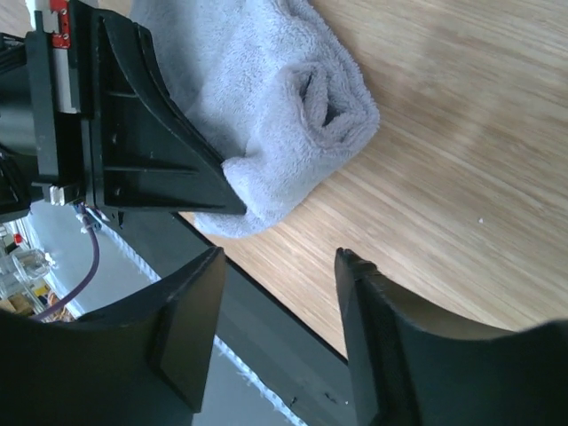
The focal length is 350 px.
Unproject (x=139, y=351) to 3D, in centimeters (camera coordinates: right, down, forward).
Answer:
(-2.7, 2.6, 6.4)

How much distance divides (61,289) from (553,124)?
950 mm

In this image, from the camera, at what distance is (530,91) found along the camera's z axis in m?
0.125

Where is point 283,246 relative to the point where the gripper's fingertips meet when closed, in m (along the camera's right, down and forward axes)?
(0.002, 0.006, 0.096)

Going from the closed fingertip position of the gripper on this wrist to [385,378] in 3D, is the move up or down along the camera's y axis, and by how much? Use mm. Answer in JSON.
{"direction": "down", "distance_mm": 20}

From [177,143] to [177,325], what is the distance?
130 mm

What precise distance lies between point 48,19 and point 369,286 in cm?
17.3

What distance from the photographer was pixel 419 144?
158 mm

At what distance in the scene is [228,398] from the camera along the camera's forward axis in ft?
1.323

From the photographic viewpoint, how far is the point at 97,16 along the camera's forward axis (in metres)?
0.160

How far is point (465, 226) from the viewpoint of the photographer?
0.522ft

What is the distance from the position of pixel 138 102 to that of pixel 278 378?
26.0 cm

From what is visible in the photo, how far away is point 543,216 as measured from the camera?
5.43 inches

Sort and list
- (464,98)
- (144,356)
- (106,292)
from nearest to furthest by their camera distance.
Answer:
(144,356) → (464,98) → (106,292)

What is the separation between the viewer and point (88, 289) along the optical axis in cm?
62.0

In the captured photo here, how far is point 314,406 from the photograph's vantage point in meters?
0.298

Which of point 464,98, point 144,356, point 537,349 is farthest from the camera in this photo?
point 464,98

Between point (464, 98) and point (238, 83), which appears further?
point (238, 83)

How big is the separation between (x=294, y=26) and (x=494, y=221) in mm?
124

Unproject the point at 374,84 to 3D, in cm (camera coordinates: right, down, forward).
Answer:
(4.1, -5.9, 16.1)

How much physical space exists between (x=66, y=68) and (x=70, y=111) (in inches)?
0.75

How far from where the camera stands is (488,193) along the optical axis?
148mm

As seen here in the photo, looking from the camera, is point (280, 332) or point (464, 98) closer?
point (464, 98)

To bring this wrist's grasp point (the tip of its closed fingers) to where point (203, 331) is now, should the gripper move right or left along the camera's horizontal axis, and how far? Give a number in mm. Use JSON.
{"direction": "left", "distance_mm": 24}

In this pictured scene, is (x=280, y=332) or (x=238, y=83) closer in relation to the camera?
(x=238, y=83)

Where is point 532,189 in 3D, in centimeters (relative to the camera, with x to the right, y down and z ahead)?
(9.8, -0.9, 13.6)

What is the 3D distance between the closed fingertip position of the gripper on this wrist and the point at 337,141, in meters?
0.056
